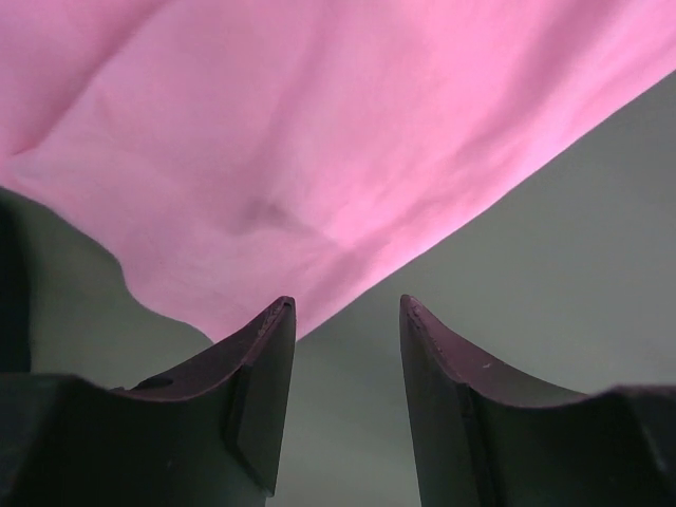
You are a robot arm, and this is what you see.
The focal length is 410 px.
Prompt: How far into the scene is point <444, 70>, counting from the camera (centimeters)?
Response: 14.2 cm

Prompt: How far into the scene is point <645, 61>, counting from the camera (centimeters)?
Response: 14.0 cm

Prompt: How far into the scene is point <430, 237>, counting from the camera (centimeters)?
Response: 18.0 cm

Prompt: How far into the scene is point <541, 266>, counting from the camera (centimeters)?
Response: 19.0 cm

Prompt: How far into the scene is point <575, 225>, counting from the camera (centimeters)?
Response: 17.7 cm

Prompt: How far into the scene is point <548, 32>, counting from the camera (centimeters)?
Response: 13.5 cm

